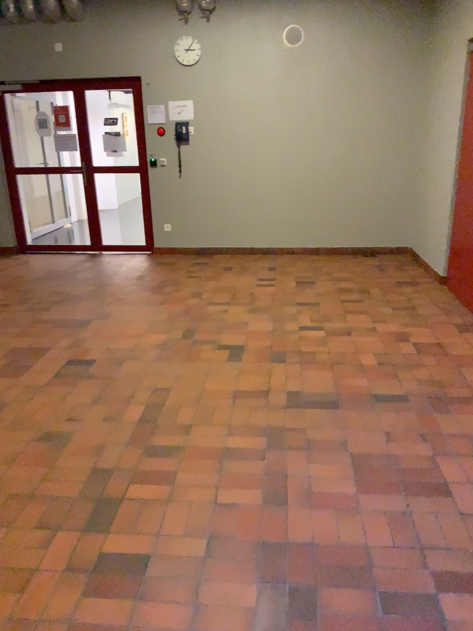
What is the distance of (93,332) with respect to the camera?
416 cm

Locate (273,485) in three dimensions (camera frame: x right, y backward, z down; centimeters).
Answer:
(17, -233, 79)

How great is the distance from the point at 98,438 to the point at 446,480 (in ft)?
5.55

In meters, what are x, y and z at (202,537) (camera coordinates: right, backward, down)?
(-0.13, -2.04, 0.89)

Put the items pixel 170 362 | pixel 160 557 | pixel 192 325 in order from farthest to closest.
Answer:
1. pixel 192 325
2. pixel 170 362
3. pixel 160 557

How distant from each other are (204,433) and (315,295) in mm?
2479

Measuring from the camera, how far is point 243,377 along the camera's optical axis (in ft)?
11.0

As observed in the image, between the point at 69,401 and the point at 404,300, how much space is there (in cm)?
305

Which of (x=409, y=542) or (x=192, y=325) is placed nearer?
(x=409, y=542)

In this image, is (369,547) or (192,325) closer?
(369,547)

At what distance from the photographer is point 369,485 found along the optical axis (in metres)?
2.32

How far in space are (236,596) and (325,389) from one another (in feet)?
5.18

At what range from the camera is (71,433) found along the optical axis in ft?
9.05

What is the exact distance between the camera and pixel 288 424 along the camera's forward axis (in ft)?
9.27

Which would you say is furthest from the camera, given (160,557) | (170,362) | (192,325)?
(192,325)

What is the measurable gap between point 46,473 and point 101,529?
506mm

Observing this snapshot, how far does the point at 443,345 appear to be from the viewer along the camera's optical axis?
3.79 m

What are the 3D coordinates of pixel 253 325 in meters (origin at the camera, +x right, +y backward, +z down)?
(0.15, -4.23, 0.14)

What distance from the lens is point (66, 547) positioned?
2.00 meters

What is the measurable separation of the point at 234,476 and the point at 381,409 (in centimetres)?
101

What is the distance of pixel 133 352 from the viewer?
376cm

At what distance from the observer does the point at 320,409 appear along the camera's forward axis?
9.72ft
